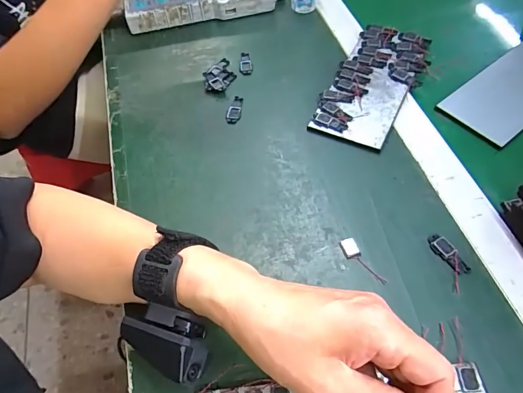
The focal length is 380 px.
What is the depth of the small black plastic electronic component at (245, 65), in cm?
48.1
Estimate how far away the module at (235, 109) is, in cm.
43.8
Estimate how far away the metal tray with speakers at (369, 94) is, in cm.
44.6
